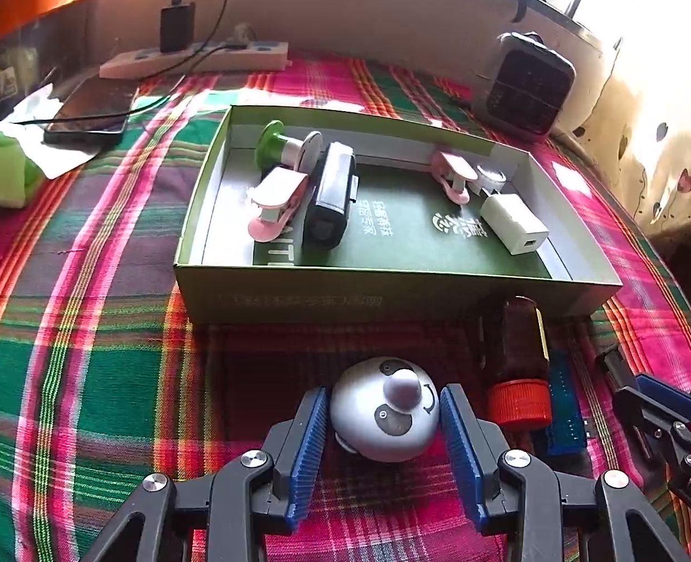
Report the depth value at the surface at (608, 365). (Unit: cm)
About 15.5 centimetres.
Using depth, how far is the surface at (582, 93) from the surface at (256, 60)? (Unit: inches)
About 22.4 inches.
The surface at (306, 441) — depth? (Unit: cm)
About 8.6 centimetres.
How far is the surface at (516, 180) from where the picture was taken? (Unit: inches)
About 10.5 inches.
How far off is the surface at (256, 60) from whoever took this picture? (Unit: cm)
About 34.9 centimetres.
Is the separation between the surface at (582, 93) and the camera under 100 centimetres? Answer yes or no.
Yes.
